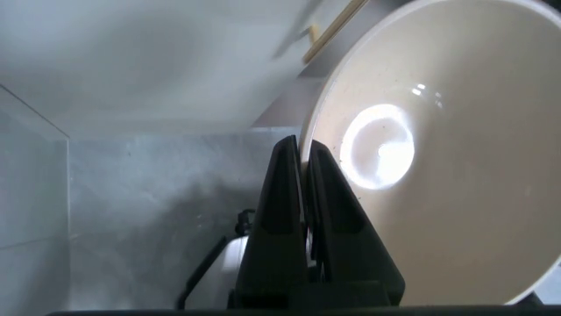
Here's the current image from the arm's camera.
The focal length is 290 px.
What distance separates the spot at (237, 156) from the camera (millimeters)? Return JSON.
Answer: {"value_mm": 878}
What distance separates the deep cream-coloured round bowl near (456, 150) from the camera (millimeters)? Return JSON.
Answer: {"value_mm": 185}
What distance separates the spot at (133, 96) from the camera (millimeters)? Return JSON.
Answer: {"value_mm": 453}
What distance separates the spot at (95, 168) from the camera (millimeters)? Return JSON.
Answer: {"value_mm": 711}
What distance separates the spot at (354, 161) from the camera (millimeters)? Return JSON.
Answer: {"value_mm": 183}
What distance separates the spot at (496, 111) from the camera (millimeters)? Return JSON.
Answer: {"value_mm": 169}
